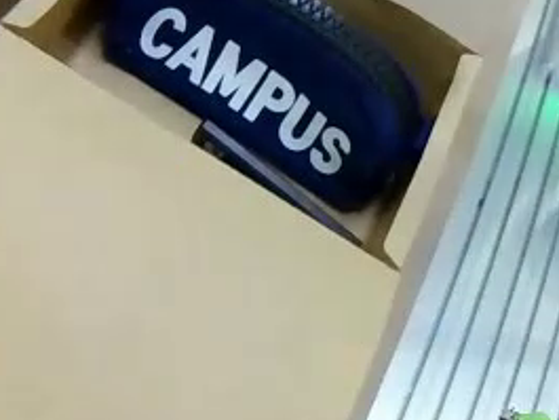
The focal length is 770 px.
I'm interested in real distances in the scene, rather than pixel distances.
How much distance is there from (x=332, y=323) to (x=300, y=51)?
17.4cm

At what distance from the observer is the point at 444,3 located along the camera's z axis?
2.320ft

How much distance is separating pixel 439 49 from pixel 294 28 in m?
0.15

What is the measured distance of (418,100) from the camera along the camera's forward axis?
0.51 meters

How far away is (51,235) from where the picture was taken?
1.130 feet

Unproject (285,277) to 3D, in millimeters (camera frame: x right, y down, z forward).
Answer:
(3, 34, 386)

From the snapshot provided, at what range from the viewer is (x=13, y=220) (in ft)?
1.11

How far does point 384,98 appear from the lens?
1.549 feet

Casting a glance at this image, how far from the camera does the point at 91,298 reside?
1.110ft

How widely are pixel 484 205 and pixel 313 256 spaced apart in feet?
1.21

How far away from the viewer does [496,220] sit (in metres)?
0.72

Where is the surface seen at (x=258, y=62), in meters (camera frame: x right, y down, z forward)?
(-0.013, -0.092, 0.470)

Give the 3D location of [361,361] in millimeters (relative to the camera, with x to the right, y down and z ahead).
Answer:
(42, 76, 381)

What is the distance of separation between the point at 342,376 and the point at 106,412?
12.0 cm

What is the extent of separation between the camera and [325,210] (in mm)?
493

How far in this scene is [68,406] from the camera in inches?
12.28

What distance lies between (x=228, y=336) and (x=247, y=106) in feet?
0.59
